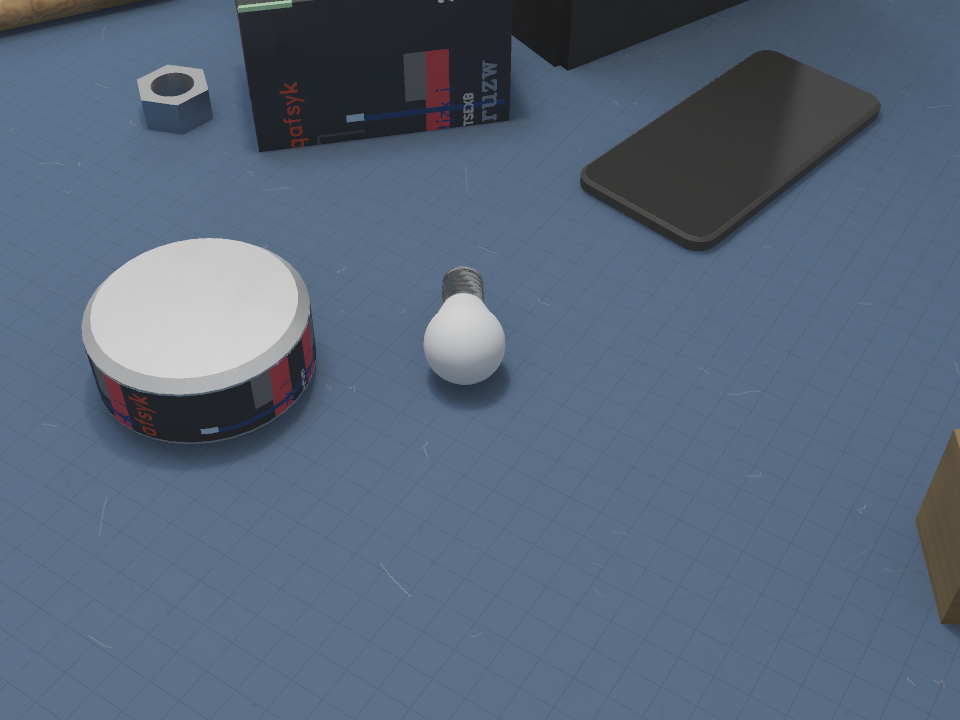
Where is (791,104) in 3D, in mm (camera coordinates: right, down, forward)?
(153, -125, 604)

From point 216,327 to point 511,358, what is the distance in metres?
0.117

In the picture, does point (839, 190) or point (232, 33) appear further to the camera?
point (232, 33)

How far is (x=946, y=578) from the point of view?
1.323 feet

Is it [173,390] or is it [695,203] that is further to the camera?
[695,203]

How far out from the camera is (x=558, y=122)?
60.6 centimetres

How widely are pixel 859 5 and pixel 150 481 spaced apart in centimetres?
47.5

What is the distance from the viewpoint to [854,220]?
0.554 meters

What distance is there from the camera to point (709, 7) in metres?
0.674

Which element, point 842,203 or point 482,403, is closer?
point 482,403

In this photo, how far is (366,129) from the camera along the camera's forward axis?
591 mm

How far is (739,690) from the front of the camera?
0.390 meters

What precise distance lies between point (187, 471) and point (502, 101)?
0.251m

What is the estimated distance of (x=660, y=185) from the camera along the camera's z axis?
55.8cm

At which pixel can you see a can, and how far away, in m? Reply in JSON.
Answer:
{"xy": [200, 340], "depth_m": 0.449}

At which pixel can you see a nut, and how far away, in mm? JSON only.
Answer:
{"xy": [175, 99], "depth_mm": 589}

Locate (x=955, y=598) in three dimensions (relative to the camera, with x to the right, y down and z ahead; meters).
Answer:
(0.153, 0.077, 0.396)

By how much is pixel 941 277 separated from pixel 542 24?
240mm

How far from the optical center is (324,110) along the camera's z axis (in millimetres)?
579
